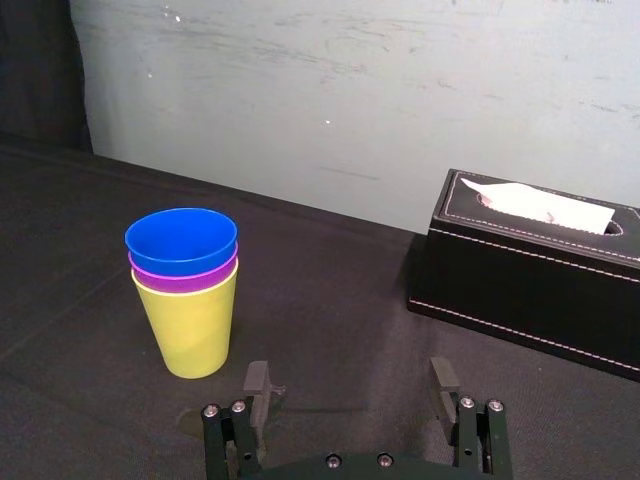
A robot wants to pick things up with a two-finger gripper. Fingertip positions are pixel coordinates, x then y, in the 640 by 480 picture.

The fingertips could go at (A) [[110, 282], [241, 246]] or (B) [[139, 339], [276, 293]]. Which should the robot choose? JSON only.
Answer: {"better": "A", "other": "slips"}

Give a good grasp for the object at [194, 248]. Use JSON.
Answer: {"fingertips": [[112, 279], [253, 262]]}

